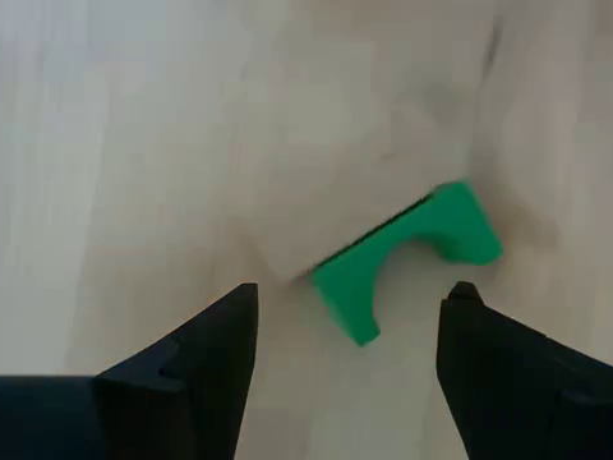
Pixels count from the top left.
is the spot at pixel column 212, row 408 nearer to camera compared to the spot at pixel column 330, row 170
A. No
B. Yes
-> B. Yes
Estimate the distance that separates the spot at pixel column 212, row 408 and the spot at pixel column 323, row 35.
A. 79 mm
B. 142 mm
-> B. 142 mm
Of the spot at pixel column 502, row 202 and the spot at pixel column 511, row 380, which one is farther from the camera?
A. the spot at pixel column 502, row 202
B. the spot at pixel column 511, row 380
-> A. the spot at pixel column 502, row 202
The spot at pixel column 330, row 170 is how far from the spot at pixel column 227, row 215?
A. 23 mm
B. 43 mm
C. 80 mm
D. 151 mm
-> B. 43 mm
